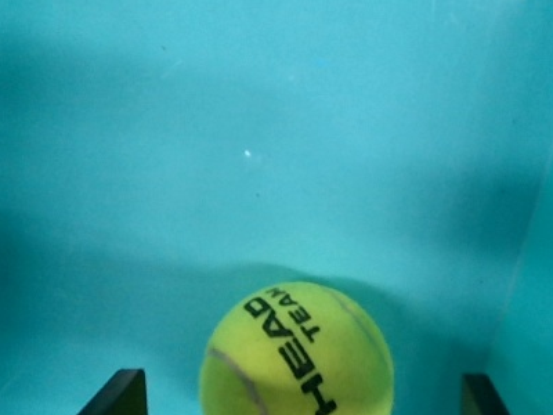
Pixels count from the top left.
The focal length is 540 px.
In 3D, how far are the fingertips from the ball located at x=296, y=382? about 1.1 cm
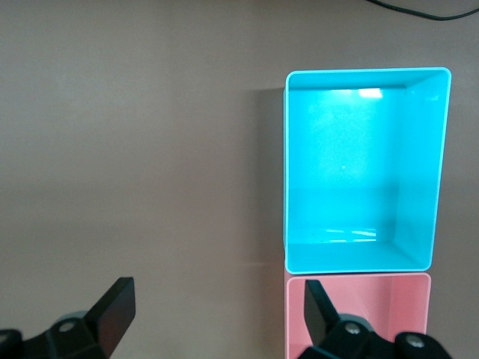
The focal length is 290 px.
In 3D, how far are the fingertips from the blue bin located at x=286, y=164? about 31.7 cm
